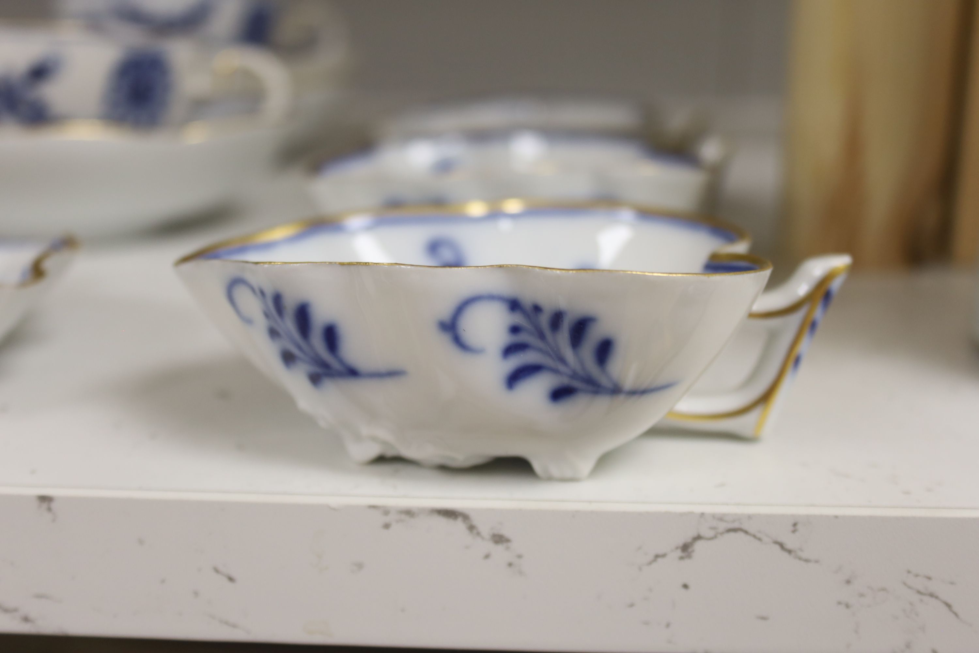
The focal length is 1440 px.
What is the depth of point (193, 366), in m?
0.371
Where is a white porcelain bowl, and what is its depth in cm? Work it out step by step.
Pixel: (486, 322)
Edge pixels: (202, 308), (784, 298)
Apparent size = √((784 − 202)² + (308 − 298)²) = 582 px
Actual size ≈ 11.7 cm
Depth = focal length × actual size ÷ apparent size = 1440 × 11.7 ÷ 582 = 28.9 cm
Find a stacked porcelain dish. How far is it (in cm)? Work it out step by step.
Pixel: (527, 157)
Edge pixels: (318, 166), (723, 151)
Apparent size = √((723 − 318)² + (166 − 151)²) = 405 px
Actual size ≈ 14.7 cm
Depth = focal length × actual size ÷ apparent size = 1440 × 14.7 ÷ 405 = 52.3 cm
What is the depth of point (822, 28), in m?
0.450
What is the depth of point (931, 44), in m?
0.436
